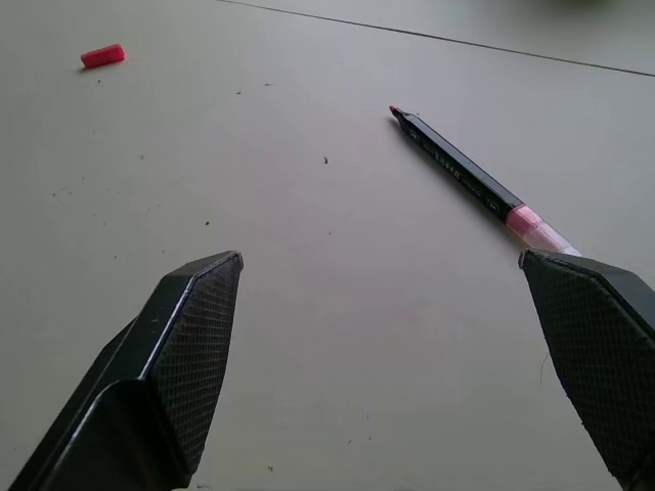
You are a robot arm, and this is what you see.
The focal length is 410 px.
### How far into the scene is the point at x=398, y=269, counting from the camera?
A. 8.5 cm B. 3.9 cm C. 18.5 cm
C

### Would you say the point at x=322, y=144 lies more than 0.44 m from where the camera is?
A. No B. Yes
A

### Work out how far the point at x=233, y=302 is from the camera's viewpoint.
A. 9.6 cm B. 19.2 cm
A

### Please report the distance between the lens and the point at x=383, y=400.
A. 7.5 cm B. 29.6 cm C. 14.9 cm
C

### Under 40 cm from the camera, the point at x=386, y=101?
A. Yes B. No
A

